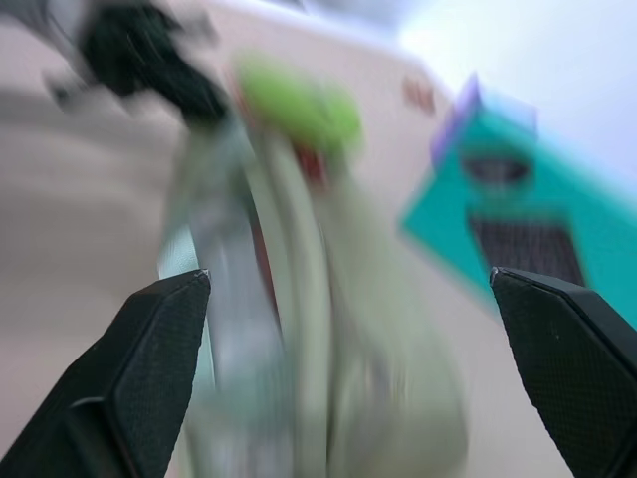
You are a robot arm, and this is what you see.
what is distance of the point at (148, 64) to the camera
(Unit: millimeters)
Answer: Close to 231 mm.
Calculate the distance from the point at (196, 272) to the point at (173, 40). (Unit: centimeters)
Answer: The distance is about 19.6 cm.
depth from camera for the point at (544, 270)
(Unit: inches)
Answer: About 14.2 in from the camera.
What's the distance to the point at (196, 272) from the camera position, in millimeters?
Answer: The depth is 101 mm.
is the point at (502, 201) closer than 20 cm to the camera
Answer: no
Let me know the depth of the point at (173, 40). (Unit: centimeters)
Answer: About 23.7 cm.
